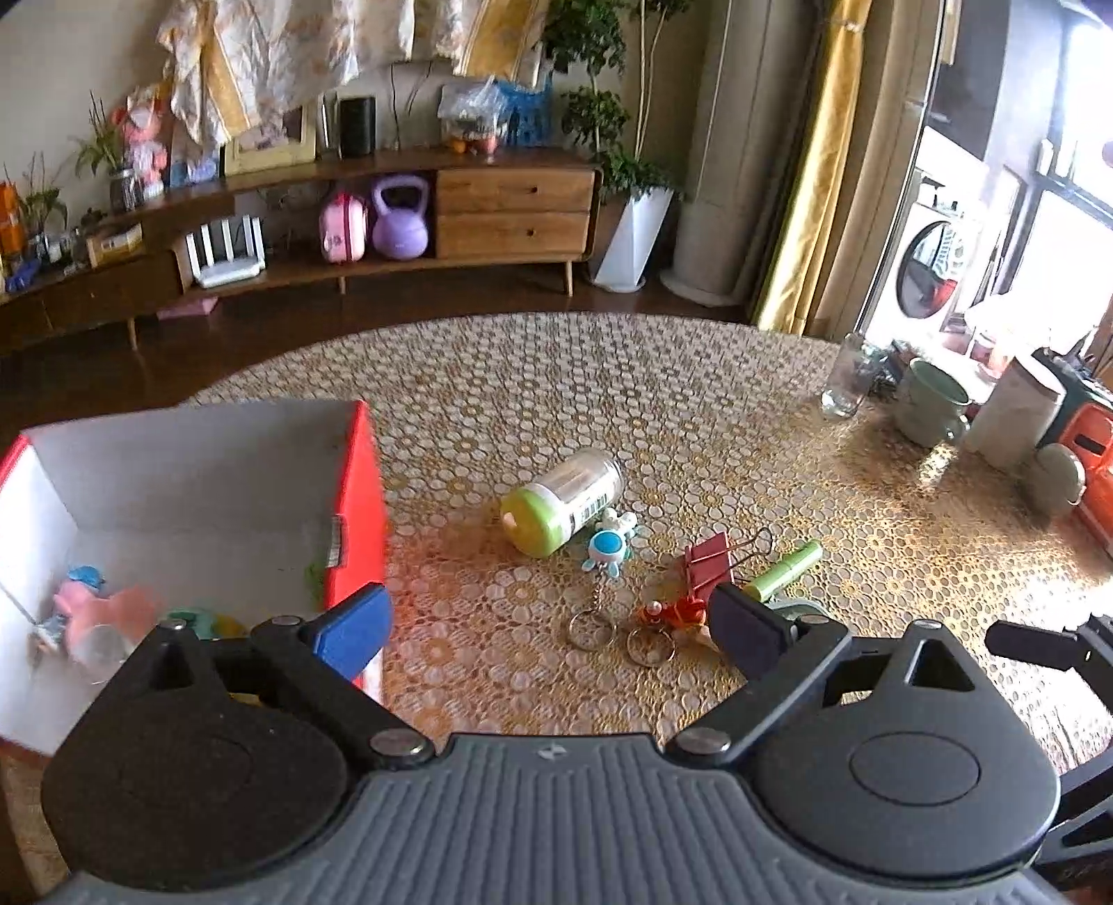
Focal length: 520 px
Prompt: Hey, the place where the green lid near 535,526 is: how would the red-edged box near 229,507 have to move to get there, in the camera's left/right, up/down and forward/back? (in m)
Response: right 0.209 m; down 0.009 m; forward 0.010 m

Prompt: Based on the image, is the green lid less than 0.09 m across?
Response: yes

